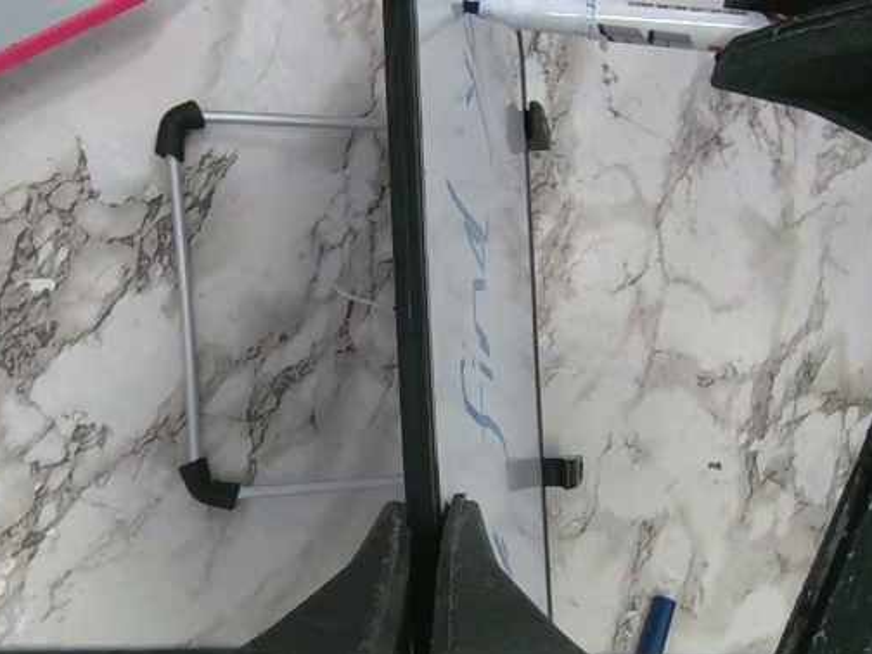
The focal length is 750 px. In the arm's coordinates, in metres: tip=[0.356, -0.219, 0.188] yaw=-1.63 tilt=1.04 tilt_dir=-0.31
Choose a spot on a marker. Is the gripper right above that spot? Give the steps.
Marker: pixel (698, 35)
Going straight down, the gripper lands at: (281, 514)
Gap right in the image ≈ 0.071 m
Gap up in the image ≈ 0.122 m
Image right, in the arm's axes = (cos(yaw), sin(yaw)) = (cos(-1.63), sin(-1.63)) = (-0.059, -0.998)
Image up, in the arm's axes = (-sin(yaw), cos(yaw)) = (0.998, -0.059)
Move = gap right × image right + gap up × image up = 0.071 × (-0.059, -0.998) + 0.122 × (0.998, -0.059) = (0.118, -0.078) m
New position = tip + move = (0.356, -0.219) + (0.118, -0.078) = (0.474, -0.297) m
Distance to move = √(0.118² + (-0.078)²) = 0.141 m
Lined up (within 0.02 m)? 0.141 ≥ 0.02, so no
